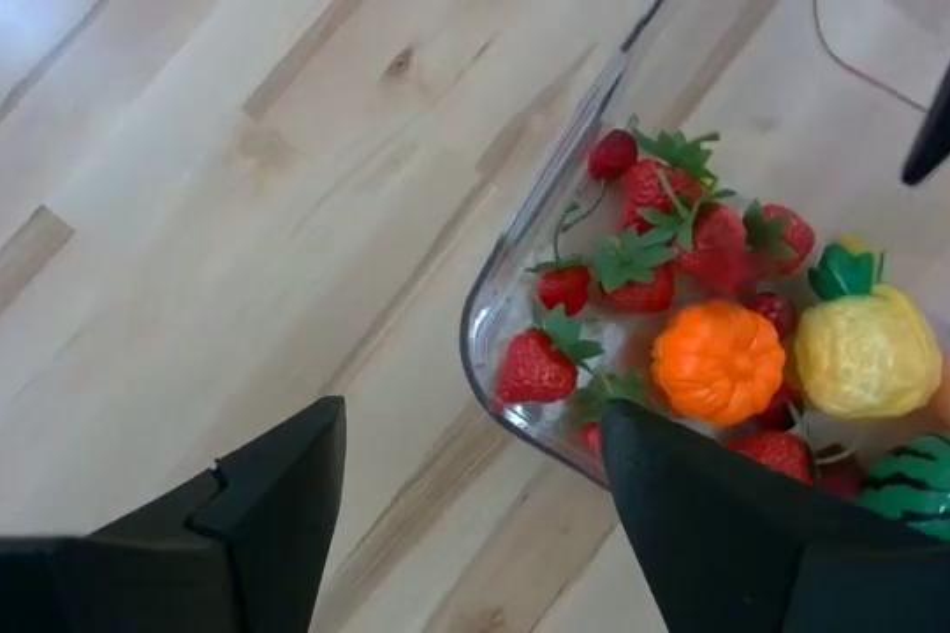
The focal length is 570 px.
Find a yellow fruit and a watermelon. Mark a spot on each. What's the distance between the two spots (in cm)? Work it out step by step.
Yellow fruit: pixel (866, 349), depth: about 22.0 cm
Watermelon: pixel (920, 486), depth: about 21.1 cm
Difference in the image plane: about 5.3 cm
Depth difference = 22.0 - 21.1 = 0.9 cm
Distance = sqrt(difference in the image plane^2 + depth difference^2) = sqrt(5.3^2 + 0.9^2) = 5.4 cm
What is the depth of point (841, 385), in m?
0.223
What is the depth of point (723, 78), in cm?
28.1
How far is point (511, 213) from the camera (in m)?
0.273
